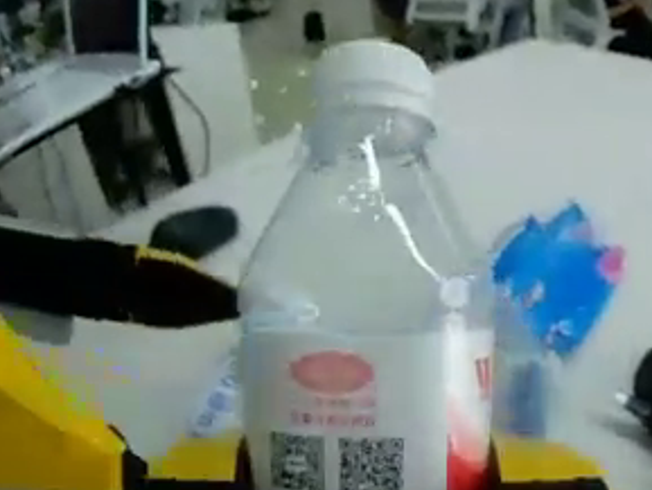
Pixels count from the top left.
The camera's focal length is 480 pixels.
**Question:** Guess how far the point at (265, 172) is from the lens. (in centimetres) Digits only.
**Answer:** 57.4

**Question:** The point at (522, 161) is how far from the point at (265, 172)? (in centimetres) Digits only.
**Answer:** 30.3

**Question:** Roughly how far is the point at (98, 39) from the point at (501, 57) in the actual scene? (in centimetres) Digits only.
**Answer:** 76.4

**Question:** I want to know how far the point at (522, 161) is from the camera. (in centimetres) Digits only.
**Answer:** 50.1

**Question:** Tell me the distance from the viewpoint to the point at (98, 39). (in centimetres) Digits only.
**Answer:** 63.9

**Question:** So which is further, the point at (501, 57) or the point at (89, 7)?
**Answer:** point at (501, 57)

